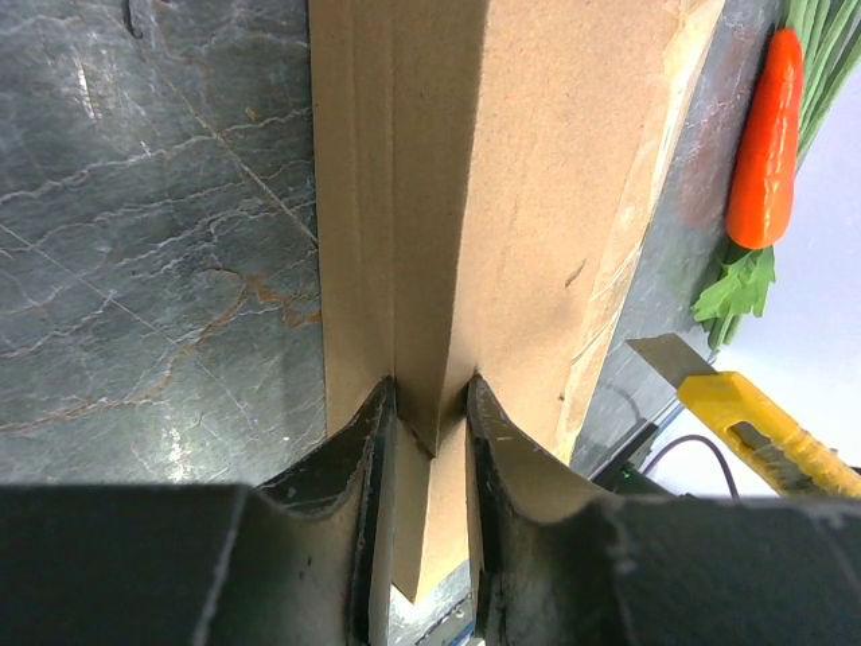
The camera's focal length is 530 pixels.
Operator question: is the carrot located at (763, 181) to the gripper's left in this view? no
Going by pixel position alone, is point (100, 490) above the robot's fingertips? no
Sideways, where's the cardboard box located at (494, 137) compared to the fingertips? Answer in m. right by 0.012
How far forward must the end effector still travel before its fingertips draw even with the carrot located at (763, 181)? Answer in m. 0.234
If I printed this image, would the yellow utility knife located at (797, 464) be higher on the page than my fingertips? no
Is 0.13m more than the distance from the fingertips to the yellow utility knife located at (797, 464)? yes
